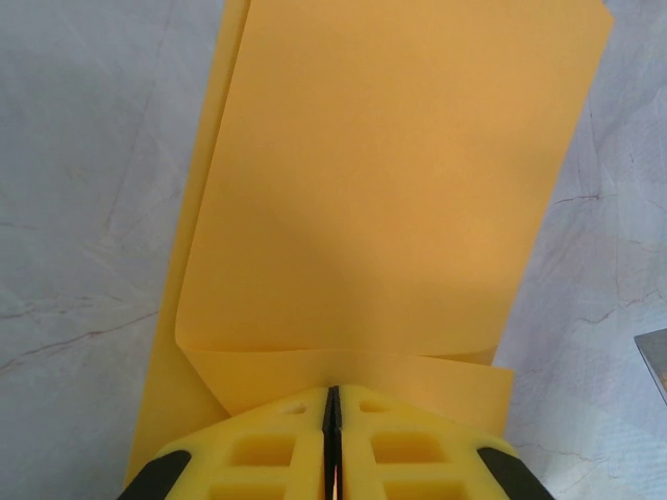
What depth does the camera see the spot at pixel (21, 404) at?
roughly 2.4in
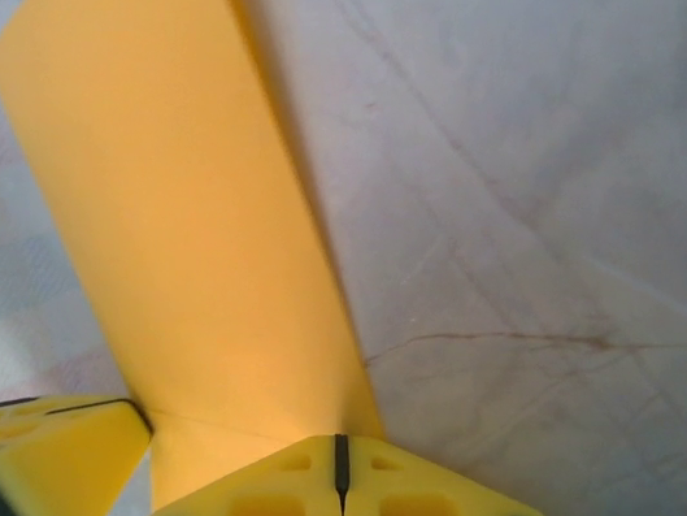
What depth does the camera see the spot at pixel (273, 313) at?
roughly 3.7in
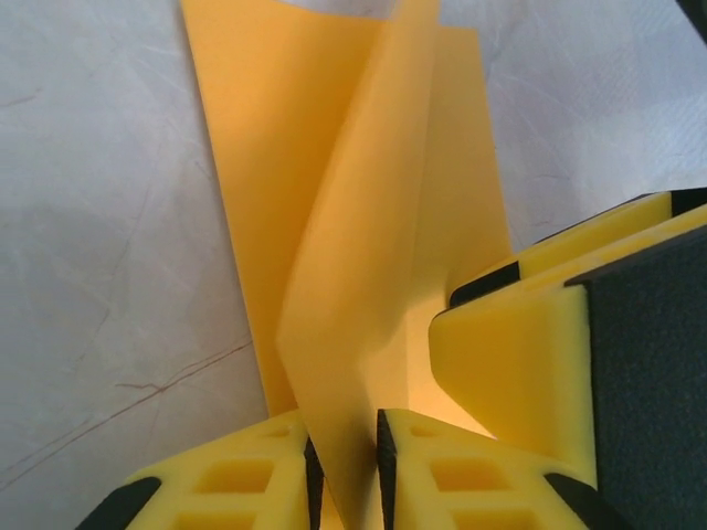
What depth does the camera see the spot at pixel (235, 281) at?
roughly 3.6in
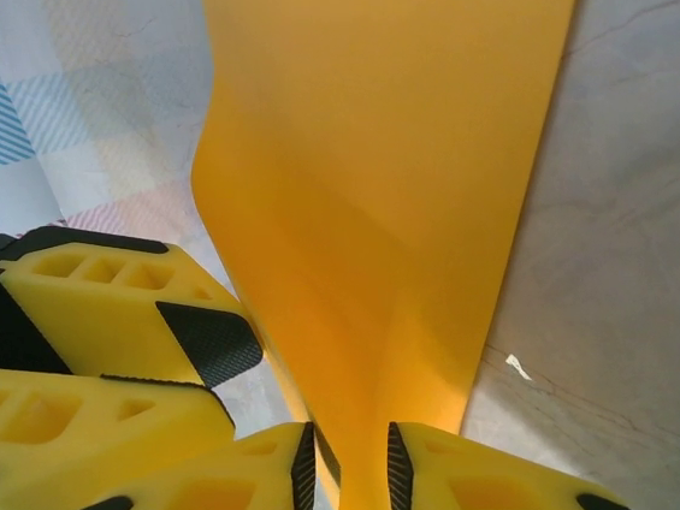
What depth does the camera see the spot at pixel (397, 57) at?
roughly 3.1in
